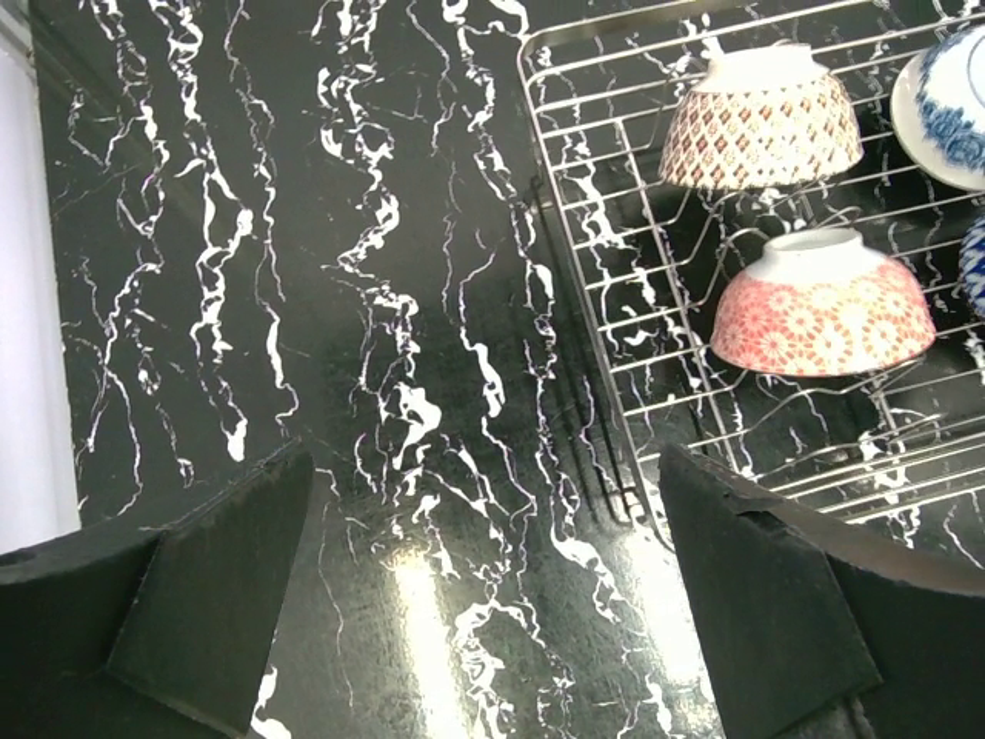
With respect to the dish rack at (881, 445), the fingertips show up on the left side of the frame.
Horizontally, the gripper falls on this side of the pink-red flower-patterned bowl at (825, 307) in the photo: left
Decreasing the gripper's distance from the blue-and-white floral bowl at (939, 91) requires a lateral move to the right.
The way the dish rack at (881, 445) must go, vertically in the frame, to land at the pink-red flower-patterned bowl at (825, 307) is up.
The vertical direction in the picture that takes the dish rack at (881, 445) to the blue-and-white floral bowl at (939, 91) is up.
